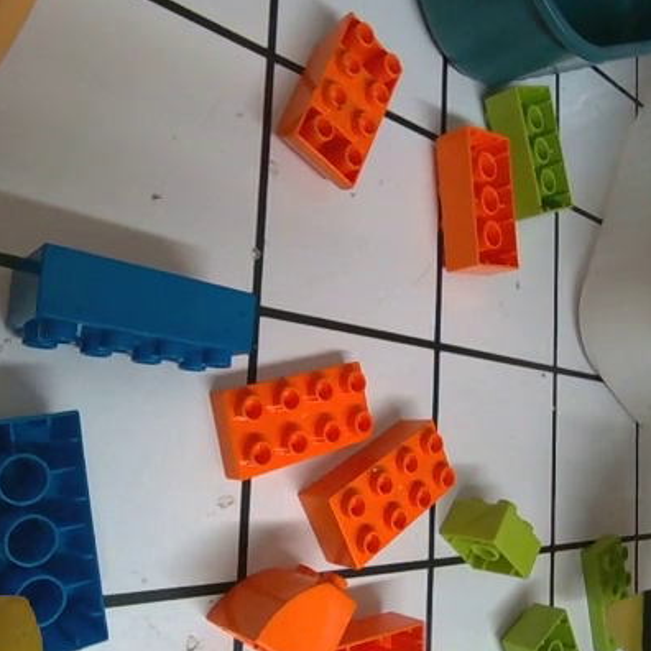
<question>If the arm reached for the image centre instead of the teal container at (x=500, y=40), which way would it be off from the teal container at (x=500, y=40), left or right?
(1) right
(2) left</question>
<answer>2</answer>
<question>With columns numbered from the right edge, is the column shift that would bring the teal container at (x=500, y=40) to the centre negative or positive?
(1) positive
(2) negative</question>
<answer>1</answer>
